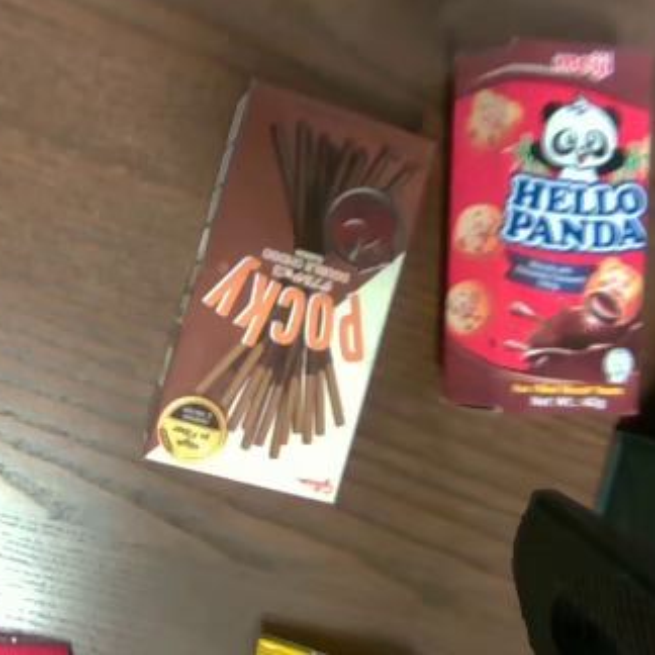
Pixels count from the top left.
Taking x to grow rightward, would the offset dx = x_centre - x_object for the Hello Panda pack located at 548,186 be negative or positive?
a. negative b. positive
a.
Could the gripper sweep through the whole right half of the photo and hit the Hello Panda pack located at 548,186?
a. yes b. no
a.
